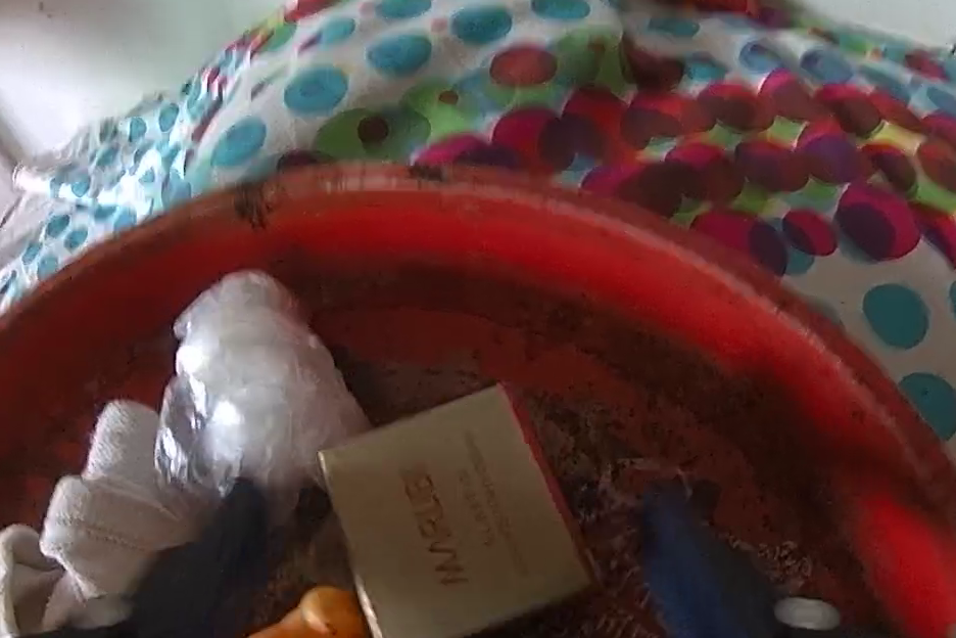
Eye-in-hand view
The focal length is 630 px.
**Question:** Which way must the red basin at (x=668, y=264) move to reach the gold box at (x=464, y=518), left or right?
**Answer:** left

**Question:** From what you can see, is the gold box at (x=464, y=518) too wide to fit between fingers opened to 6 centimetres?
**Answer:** no

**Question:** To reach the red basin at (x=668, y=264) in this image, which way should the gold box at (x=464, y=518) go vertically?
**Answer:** up

